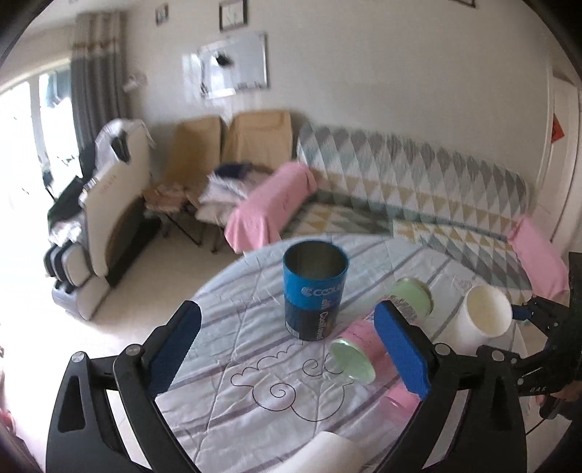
The spot at pixel column 140, row 260 appears at a camera distance of 1.5 metres.
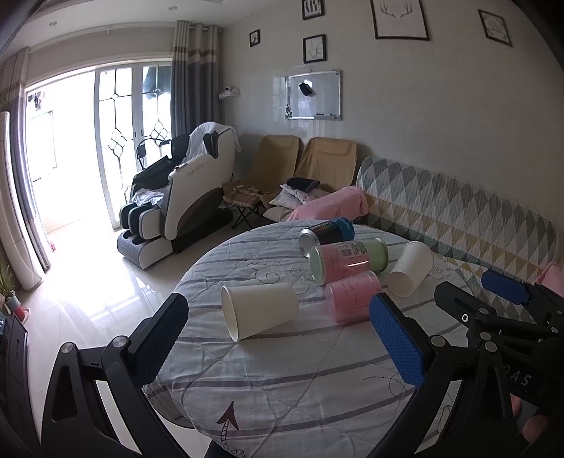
The spot at pixel column 196, row 222 appears at a camera distance of 1.8 metres.
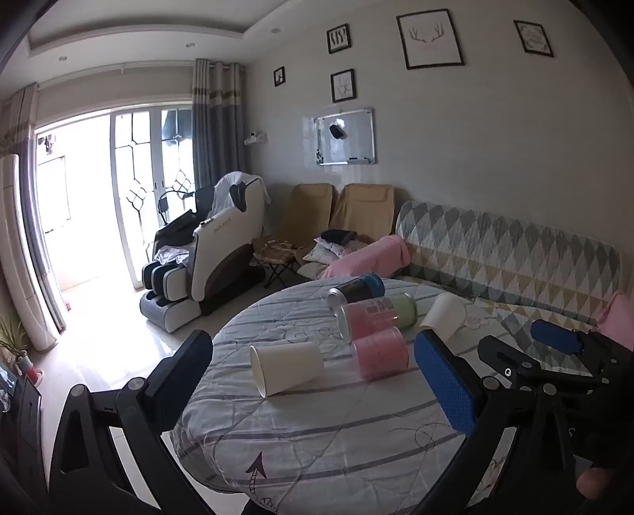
The spot at pixel column 258, row 279 appears at a camera distance of 2.3 metres.
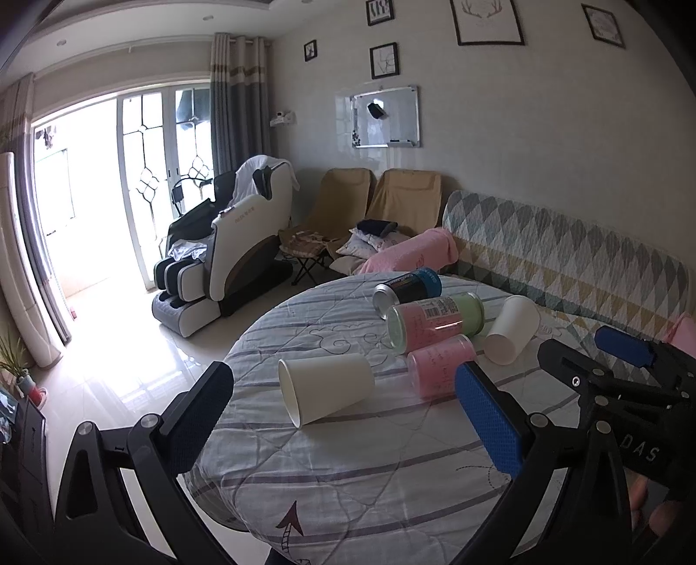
The spot at pixel column 383, row 266 appears at a camera distance of 1.0 metres.
